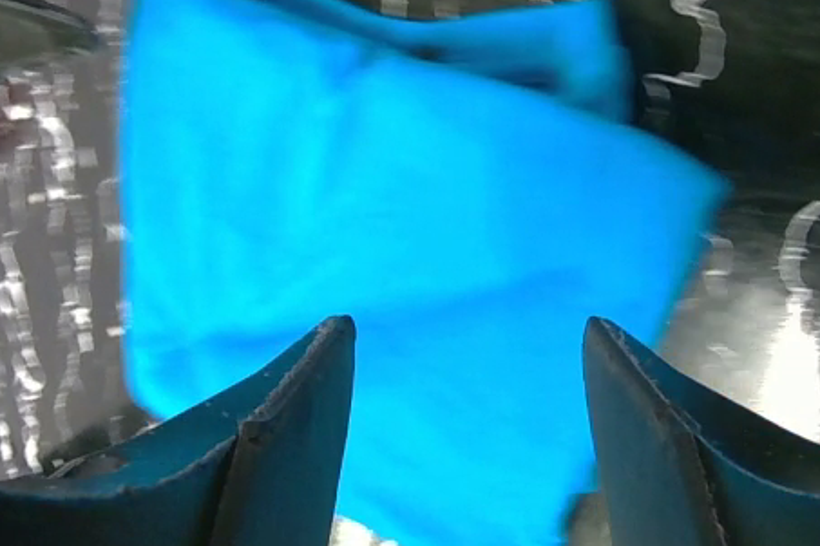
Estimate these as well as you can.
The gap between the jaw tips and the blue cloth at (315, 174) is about 119 millimeters.
